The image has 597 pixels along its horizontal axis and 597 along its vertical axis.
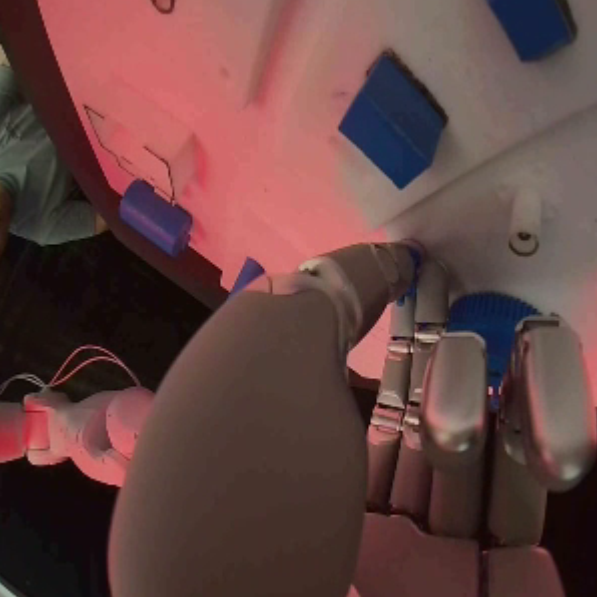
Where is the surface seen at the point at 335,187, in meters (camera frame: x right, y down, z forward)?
(0.015, -0.039, 0.117)

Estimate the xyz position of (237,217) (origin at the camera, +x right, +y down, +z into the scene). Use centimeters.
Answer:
(-4.3, -4.6, 19.2)

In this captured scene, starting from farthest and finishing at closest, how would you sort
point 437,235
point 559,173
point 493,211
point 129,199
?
1. point 129,199
2. point 437,235
3. point 493,211
4. point 559,173

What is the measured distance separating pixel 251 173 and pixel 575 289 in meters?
0.159

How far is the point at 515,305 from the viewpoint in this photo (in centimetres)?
10.1

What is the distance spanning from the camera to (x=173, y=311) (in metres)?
0.873

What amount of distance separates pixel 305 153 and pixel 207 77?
0.154 feet

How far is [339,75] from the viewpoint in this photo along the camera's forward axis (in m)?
0.070

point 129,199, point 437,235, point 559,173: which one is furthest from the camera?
point 129,199

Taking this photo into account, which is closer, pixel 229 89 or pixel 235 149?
pixel 229 89

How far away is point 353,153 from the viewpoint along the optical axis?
3.70 inches

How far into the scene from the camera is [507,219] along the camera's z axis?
0.078m

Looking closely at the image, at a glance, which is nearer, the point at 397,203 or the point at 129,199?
the point at 397,203

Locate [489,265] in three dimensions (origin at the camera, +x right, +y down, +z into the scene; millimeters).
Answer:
(81, -14, 100)

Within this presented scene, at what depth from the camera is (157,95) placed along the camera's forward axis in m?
0.125

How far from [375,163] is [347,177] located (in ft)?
0.141

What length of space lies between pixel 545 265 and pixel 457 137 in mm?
59

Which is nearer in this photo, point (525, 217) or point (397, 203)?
point (525, 217)

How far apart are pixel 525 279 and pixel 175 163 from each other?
6.99 inches

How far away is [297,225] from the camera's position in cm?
16.1

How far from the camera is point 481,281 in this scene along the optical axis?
11.0 cm

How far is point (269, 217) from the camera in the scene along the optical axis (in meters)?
0.172

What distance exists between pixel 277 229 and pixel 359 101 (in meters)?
0.126
